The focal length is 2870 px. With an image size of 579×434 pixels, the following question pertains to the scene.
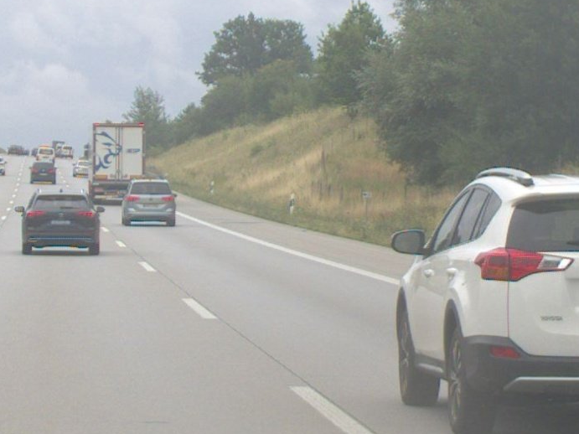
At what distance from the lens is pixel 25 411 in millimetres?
19486

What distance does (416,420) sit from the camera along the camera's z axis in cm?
1934

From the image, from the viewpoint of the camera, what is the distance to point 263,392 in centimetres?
2190

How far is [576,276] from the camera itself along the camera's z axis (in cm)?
1580

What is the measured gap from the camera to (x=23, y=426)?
724 inches

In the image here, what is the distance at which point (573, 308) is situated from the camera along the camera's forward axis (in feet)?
52.2

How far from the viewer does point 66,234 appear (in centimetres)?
6076
